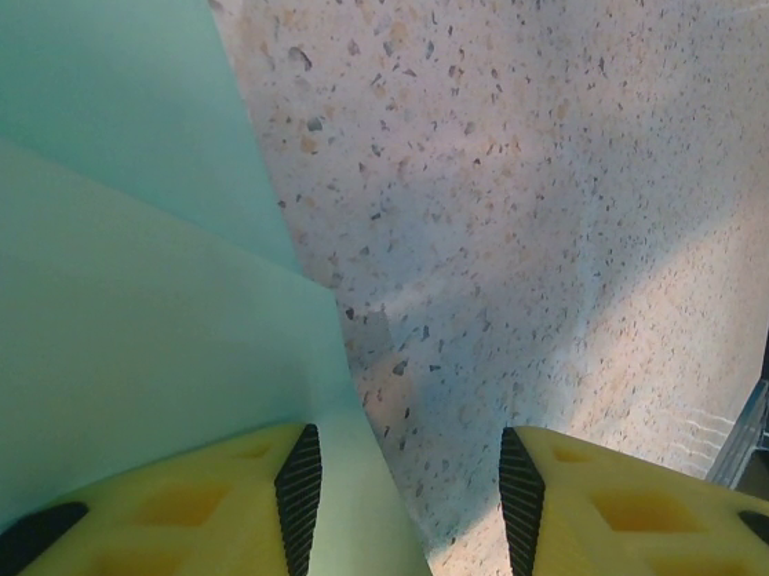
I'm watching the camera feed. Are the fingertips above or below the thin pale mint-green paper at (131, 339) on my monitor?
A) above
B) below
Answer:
B)
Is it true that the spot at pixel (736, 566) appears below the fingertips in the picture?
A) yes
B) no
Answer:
A)
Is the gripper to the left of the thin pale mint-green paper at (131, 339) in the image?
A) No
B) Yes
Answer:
A)
